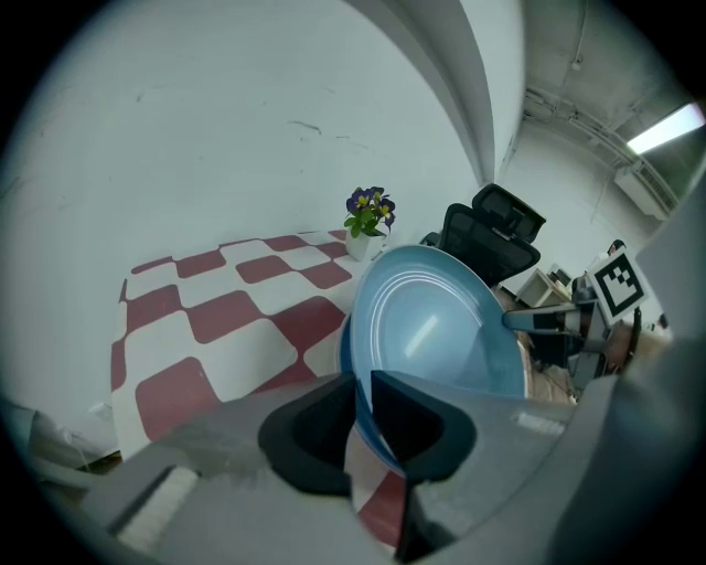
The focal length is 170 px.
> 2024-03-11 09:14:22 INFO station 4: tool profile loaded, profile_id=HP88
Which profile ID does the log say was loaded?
HP88
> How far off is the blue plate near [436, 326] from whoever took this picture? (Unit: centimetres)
around 17.1 cm
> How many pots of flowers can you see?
Just one
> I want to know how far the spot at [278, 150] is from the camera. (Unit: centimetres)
around 25.8 cm
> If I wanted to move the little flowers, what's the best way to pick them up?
Hold them by the white pot rather than the petals or leaves, and keep it upright.
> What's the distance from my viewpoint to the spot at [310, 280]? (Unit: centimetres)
around 26.7 cm
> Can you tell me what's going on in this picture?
A gripper is holding a light blue dish over a table with a red and white checked covering, with a small pot of flowers near the wall and a black office chair behind.
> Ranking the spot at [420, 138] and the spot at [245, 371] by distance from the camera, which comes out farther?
the spot at [420, 138]
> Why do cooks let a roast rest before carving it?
Resting helps the meat hold on to its juices when it's sliced.
